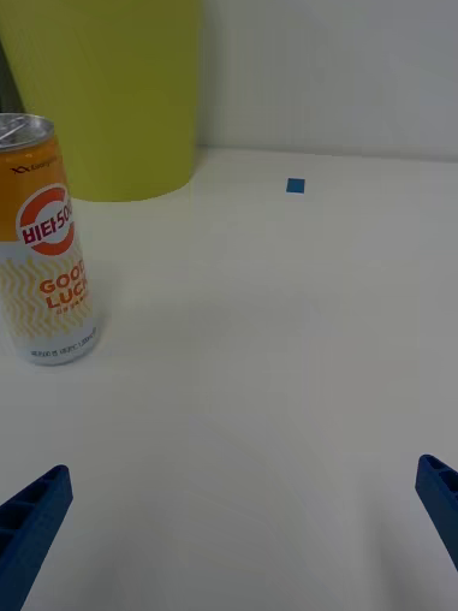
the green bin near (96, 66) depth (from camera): 400 millimetres
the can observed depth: 239 millimetres
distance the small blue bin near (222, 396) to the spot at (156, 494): not in this picture
